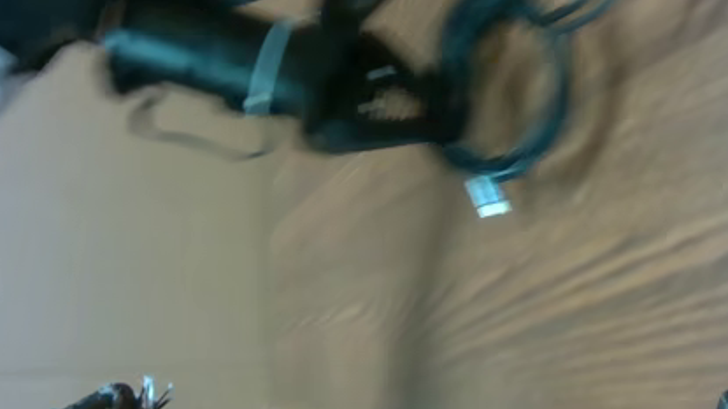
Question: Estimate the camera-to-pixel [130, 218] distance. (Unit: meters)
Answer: It's 0.980m away.

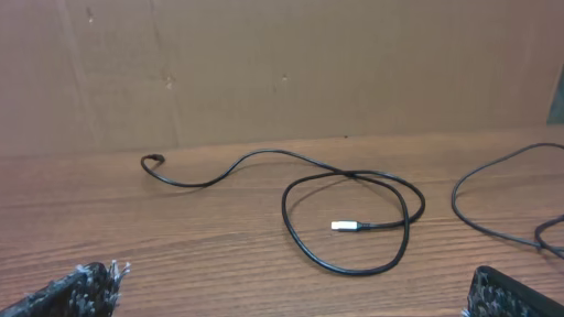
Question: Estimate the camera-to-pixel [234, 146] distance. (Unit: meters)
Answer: It's 0.629m away.

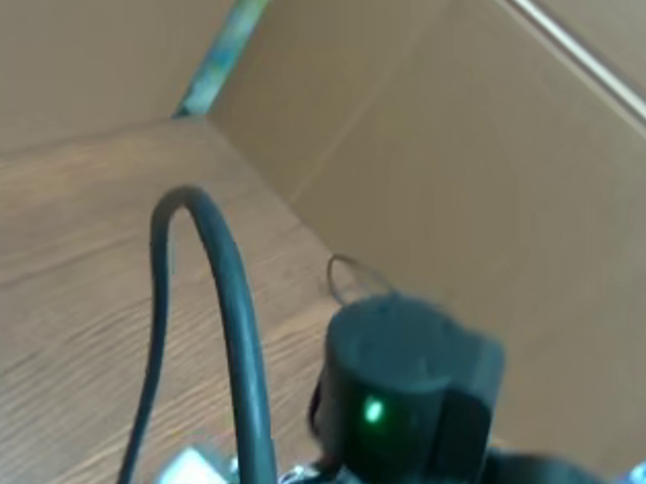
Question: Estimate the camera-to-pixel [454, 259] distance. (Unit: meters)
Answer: It's 0.955m away.

